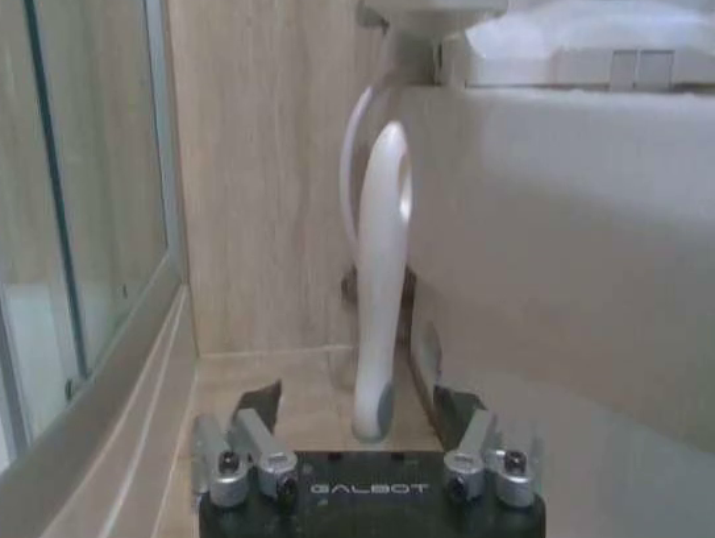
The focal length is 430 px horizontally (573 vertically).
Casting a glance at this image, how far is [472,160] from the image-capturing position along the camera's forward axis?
417 millimetres

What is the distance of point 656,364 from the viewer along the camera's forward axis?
29.6 cm

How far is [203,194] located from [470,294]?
0.487m

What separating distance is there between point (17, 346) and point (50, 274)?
2.83 inches

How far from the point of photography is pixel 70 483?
38.2 centimetres

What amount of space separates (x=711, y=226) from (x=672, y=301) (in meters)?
0.041

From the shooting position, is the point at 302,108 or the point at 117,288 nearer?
the point at 117,288

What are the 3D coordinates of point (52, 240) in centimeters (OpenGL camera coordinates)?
(-30.0, 2.1, -40.8)

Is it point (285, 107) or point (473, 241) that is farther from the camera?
point (285, 107)

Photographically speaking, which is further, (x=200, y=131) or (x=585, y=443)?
(x=200, y=131)

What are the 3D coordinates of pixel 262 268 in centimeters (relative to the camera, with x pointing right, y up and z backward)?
(-17.2, 0.0, -76.8)

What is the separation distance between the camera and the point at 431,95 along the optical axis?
1.603 ft

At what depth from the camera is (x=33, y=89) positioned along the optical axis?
0.375m

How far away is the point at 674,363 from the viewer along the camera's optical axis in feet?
0.937

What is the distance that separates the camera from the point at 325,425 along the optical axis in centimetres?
64.4

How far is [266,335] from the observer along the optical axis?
31.34 inches

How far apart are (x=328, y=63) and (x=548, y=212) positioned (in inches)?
19.40
